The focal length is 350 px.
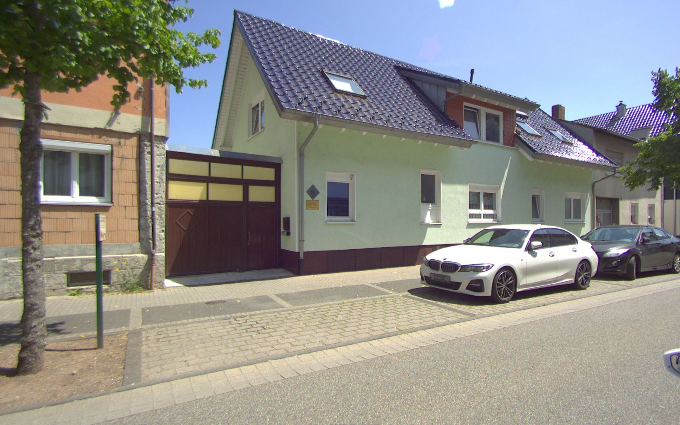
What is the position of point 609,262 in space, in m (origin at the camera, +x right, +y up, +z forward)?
(7.23, -1.23, 9.45)

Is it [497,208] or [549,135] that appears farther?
[549,135]

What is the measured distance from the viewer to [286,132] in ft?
32.3

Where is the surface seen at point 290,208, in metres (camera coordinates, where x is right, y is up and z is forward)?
(-1.42, 0.17, 9.56)

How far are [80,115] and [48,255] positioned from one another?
2717 millimetres

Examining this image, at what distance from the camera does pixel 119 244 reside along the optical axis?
7.34m

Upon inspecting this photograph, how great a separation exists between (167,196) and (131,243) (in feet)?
5.35

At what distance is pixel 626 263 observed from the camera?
9.33m

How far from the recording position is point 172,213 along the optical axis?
874 centimetres

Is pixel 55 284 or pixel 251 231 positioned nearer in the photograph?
pixel 55 284

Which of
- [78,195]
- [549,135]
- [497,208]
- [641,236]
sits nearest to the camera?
[78,195]

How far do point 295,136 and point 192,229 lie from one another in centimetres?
357

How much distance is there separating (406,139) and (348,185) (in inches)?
106

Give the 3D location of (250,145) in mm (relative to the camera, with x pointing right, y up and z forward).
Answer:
(-3302, 2397, 12546)

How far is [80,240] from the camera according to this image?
7.01m

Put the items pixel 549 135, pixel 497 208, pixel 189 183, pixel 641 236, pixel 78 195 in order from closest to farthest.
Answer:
1. pixel 78 195
2. pixel 189 183
3. pixel 641 236
4. pixel 497 208
5. pixel 549 135

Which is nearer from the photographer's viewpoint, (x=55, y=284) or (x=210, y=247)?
(x=55, y=284)

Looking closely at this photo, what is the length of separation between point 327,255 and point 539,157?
10399mm

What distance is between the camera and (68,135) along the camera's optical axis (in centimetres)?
691

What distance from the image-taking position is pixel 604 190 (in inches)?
756

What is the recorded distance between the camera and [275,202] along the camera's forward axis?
33.7ft

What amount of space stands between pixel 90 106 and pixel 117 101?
10.7ft

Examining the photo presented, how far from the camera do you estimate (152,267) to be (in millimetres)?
7628
